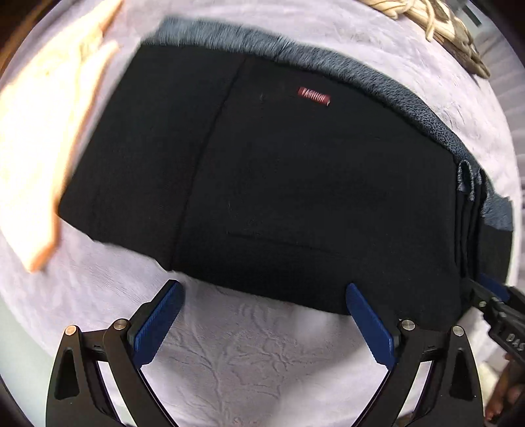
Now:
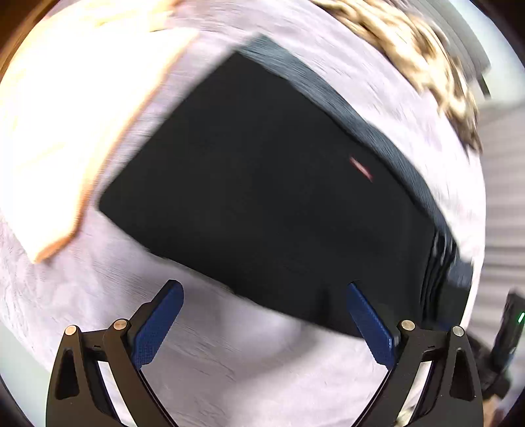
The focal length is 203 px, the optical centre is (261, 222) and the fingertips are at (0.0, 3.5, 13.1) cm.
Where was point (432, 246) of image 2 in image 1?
[456, 181]
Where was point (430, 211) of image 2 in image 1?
[439, 135]
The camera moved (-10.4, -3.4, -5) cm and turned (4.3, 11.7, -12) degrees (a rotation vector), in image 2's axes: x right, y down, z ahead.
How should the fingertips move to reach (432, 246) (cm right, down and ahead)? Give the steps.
Same point in image 1: (456, 181)
Lens distortion: too large to triangulate
Estimated depth ≈ 21.3 cm
Right of the camera ≈ 24.5 cm
Down from the camera ≈ 3.4 cm
From the fingertips = (right, down, depth) - fingertips = (24.5, 3.4, 21.3) - (0.0, 3.5, 13.1) = (24.5, -0.1, 8.2) cm
Between the fingers? no
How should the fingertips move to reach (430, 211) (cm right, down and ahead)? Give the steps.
Same point in image 1: (439, 135)
Lens distortion: too large to triangulate
Estimated depth ≈ 21.8 cm
Right of the camera ≈ 24.3 cm
Down from the camera ≈ -1.6 cm
From the fingertips = (right, down, depth) - fingertips = (24.3, -1.6, 21.8) - (0.0, 3.5, 13.1) = (24.3, -5.1, 8.7) cm
Between the fingers? no
